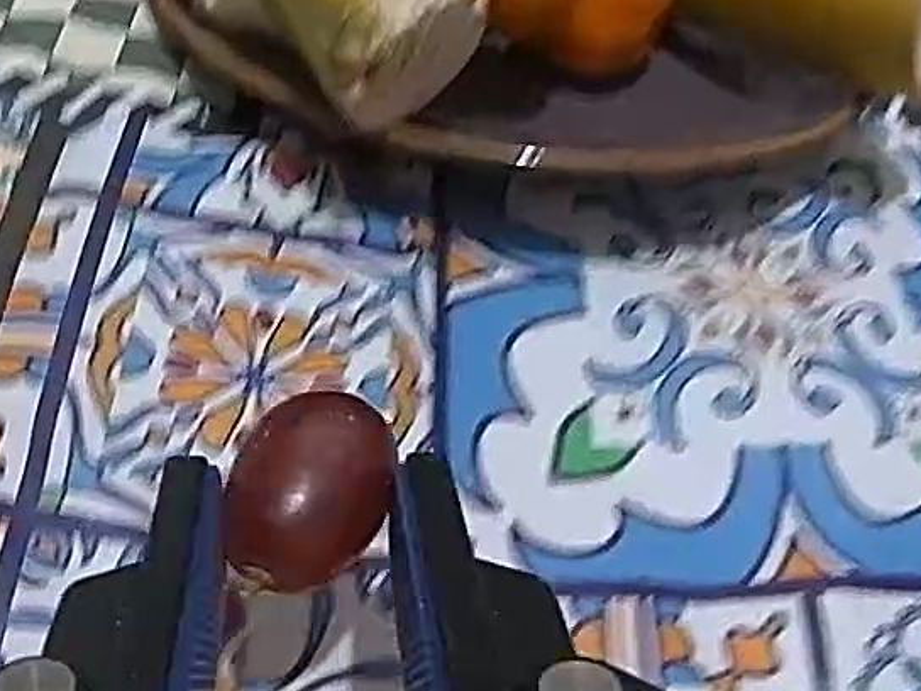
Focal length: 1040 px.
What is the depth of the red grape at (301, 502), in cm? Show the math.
Real span ≈ 2.5 cm
Opposite edges: (262, 582), (355, 397)
Span in the image = √((355 - 262)² + (582 - 397)²) = 207 px
Distance = focal length × real span / span in the image = 1040 × 2.5 / 207 = 12.6 cm
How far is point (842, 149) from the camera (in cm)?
23.2
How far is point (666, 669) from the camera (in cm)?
14.8
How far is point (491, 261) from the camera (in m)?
0.205
